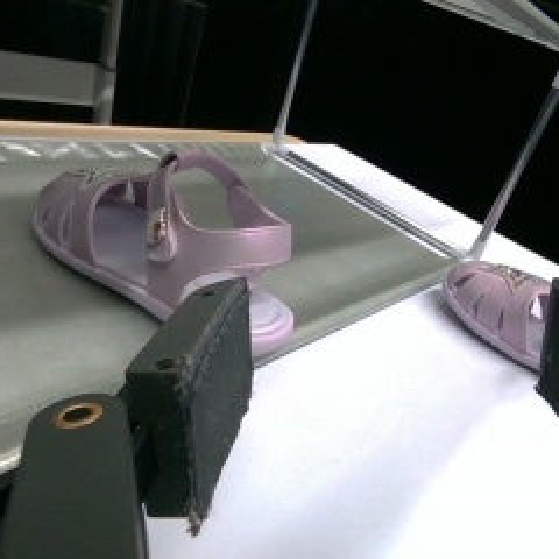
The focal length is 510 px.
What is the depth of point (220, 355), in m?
0.084
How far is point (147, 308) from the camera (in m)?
0.242
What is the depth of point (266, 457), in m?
0.203
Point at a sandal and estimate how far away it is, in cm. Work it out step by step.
Pixel: (112, 227)
Edges: (142, 303), (223, 161)
Size in the image = √((223 − 142)² + (303 − 161)²) = 163 px
Physical size ≈ 8.3 cm
Distance = focal length × physical size / size in the image = 510 × 8.3 / 163 = 26.0 cm
